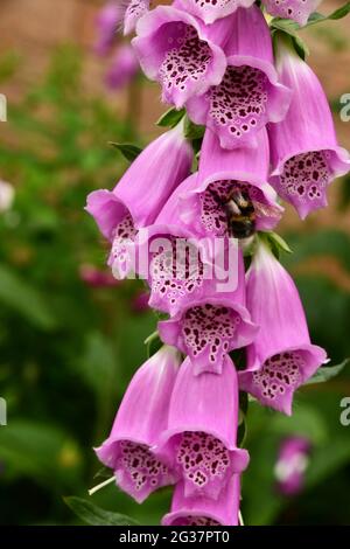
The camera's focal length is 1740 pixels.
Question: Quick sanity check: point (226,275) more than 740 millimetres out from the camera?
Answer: no

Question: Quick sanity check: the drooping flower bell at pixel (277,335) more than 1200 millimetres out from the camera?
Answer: no

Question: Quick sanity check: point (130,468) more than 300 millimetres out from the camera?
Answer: yes

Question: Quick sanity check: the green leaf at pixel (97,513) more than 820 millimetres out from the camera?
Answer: no

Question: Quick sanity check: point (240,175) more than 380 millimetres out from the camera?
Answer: yes

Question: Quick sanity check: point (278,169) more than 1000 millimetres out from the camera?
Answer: no

